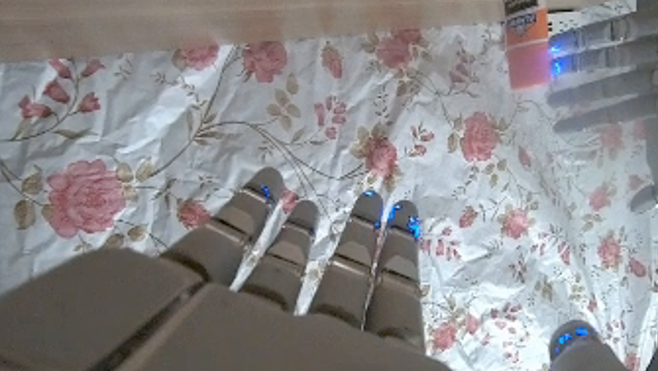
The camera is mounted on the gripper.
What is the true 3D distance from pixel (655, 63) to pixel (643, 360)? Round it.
about 95 cm
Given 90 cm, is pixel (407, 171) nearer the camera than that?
yep
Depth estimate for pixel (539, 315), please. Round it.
about 83 cm
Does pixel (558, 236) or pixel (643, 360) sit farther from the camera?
pixel (643, 360)
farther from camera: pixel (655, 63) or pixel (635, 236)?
pixel (635, 236)
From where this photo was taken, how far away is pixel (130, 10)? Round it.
about 37 cm
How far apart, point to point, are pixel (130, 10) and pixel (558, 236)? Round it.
about 82 cm
